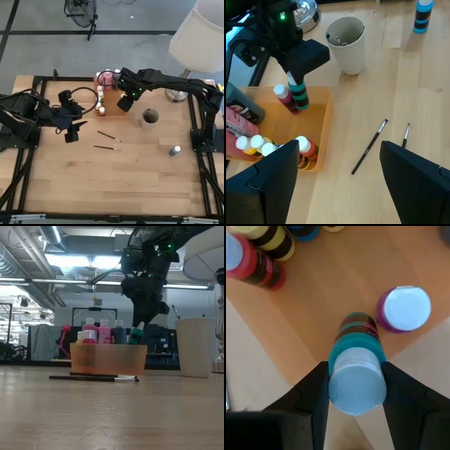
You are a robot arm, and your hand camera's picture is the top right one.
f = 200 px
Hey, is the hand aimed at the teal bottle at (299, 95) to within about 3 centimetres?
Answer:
no
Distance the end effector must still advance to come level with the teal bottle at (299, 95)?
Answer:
The fingertips would come level with the teal bottle at (299, 95) after a forward move of 0.313 metres.
